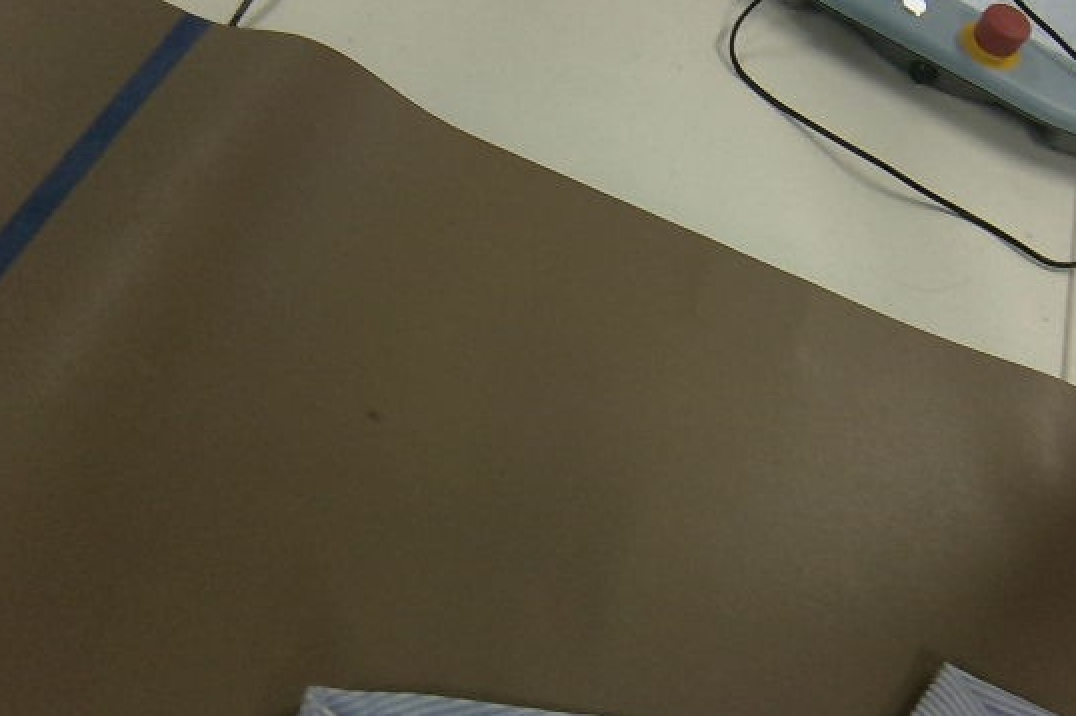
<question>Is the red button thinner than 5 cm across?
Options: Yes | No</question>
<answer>Yes</answer>
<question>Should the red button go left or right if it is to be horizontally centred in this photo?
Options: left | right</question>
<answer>left</answer>
